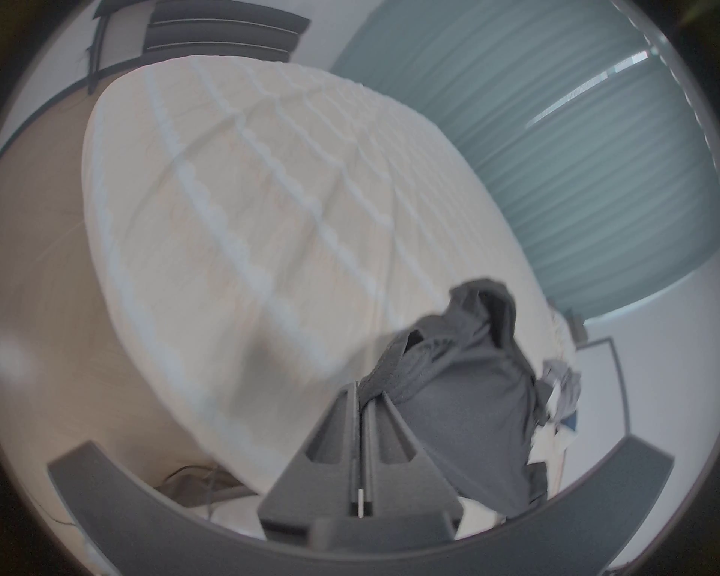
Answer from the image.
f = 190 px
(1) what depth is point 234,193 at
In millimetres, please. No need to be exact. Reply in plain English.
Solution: Along the camera's viewing axis, point 234,193 is 126 millimeters out.
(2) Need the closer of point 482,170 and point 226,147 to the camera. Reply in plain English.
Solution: Comparing point 482,170 with point 226,147, the nearer to the camera is point 226,147.
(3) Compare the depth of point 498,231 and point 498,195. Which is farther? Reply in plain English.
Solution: Given point 498,231 and point 498,195, the farther one from the lens is point 498,195.
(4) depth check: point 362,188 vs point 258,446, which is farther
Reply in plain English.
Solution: When point 362,188 and point 258,446 are compared by camera distance, the farther is point 362,188.
